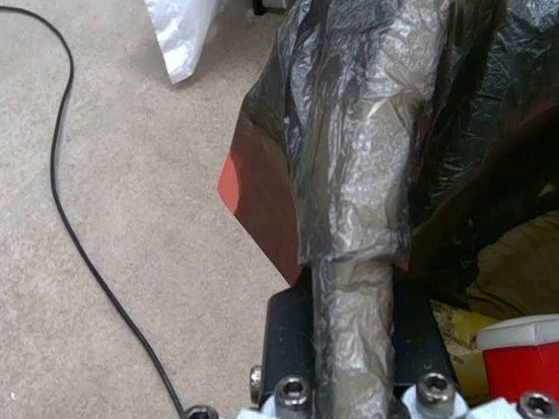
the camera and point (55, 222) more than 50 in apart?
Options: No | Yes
No
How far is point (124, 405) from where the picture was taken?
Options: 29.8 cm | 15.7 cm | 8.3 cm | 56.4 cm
56.4 cm
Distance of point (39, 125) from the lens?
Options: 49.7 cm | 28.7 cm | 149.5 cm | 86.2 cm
86.2 cm
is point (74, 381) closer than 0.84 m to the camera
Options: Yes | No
Yes
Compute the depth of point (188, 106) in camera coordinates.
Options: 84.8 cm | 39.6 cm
84.8 cm
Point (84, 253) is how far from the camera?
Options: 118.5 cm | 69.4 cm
69.4 cm
